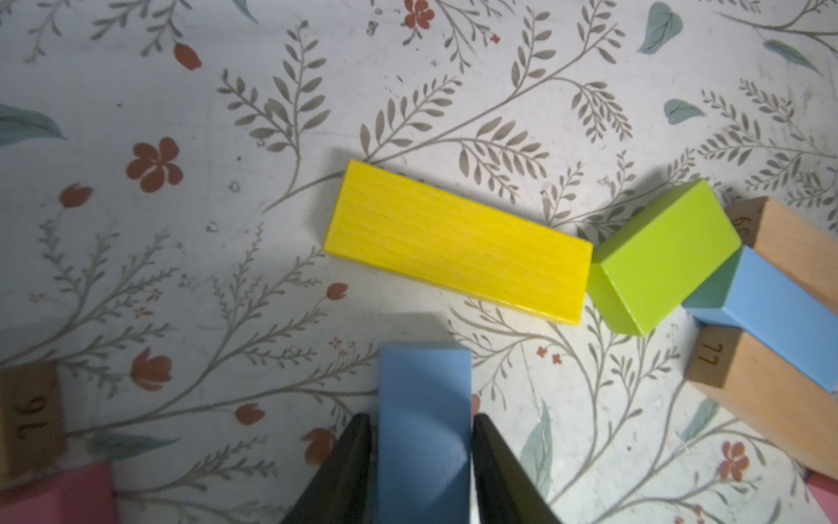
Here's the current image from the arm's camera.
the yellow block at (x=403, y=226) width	1.1 inches
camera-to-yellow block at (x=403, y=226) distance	3.7 inches
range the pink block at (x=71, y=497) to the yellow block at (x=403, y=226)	4.2 inches
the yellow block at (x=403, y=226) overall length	3.5 inches
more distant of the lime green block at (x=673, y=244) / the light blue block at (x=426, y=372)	The lime green block
